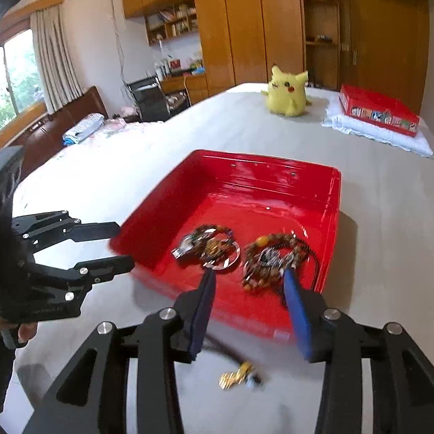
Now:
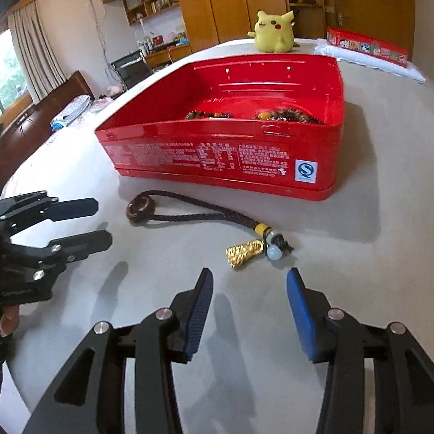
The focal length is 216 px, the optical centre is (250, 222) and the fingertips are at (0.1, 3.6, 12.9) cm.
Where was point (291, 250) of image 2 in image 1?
[263, 384]
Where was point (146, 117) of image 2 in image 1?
[156, 221]
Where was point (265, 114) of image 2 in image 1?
[263, 238]
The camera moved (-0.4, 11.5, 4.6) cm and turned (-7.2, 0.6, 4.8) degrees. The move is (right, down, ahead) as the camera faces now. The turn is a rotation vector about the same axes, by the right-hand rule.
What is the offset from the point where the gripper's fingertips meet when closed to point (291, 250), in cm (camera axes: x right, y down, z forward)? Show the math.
In image 1: (263, 384)
Lens distortion: too large to triangulate
Depth ≈ 13.9 cm
Right of the camera = (x - centre x) * depth / focal length = (291 - 250) * 13.9 / 216 = 2.6 cm
Down from the camera = (y - centre y) * depth / focal length = (250 - 222) * 13.9 / 216 = 1.8 cm
Offset = (right, down, depth) - fingertips = (2.6, 1.8, 13.9) - (0.1, 3.6, 12.9) = (2.5, -1.8, 1.0) cm
Between the fingers? maybe
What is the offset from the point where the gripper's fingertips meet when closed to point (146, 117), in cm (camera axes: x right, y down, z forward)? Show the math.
In image 1: (156, 221)
Lens distortion: too large to triangulate
Depth ≈ 24.6 cm
Right of the camera ≈ -14.2 cm
Down from the camera ≈ -14.4 cm
Offset = (right, down, depth) - fingertips = (-14.2, -14.4, 24.6) - (0.1, 3.6, 12.9) = (-14.3, -18.0, 11.7) cm
Between the fingers? no
